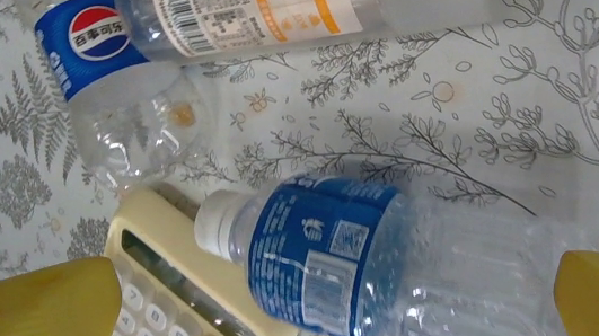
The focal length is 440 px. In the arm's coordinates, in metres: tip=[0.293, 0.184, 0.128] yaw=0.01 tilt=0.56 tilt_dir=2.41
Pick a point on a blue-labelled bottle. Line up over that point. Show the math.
Blue-labelled bottle: pixel (330, 262)
Going straight down, the gripper lands at: (443, 170)
Gap right in the picture ≈ -0.027 m
Gap up in the picture ≈ -0.023 m
Picture right, in the arm's axes = (cos(yaw), sin(yaw)) = (cos(0.01), sin(0.01)) = (1.000, 0.010)
Picture up, in the arm's axes = (-sin(yaw), cos(yaw)) = (-0.010, 1.000)
Move = gap right * picture right + gap up * picture up = -0.027 * (1.000, 0.010) + (-0.023) * (-0.010, 1.000) = (-0.027, -0.023) m
Goal = tip + move = (0.293, 0.184) + (-0.027, -0.023) = (0.266, 0.161) m
Length of the move = sqrt((-0.027)^2 + (-0.023)^2) = 0.035 m
Lined up to begin with (within 0.02 m)? 0.035 >= 0.02, so no
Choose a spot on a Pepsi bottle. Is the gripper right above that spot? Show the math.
Pepsi bottle: pixel (98, 53)
Going straight down, the gripper lands at: (443, 170)
Gap right in the picture ≈ -0.143 m
Gap up in the picture ≈ 0.054 m
Picture right, in the arm's axes = (cos(yaw), sin(yaw)) = (cos(0.01), sin(0.01)) = (1.000, 0.010)
Picture up, in the arm's axes = (-sin(yaw), cos(yaw)) = (-0.010, 1.000)
Move = gap right * picture right + gap up * picture up = -0.143 * (1.000, 0.010) + 0.054 * (-0.010, 1.000) = (-0.144, 0.053) m
Goal = tip + move = (0.293, 0.184) + (-0.144, 0.053) = (0.149, 0.237) m
Length of the move = sqrt((-0.144)^2 + 0.053^2) = 0.153 m
Lined up (within 0.02 m)? 0.153 >= 0.02, so no
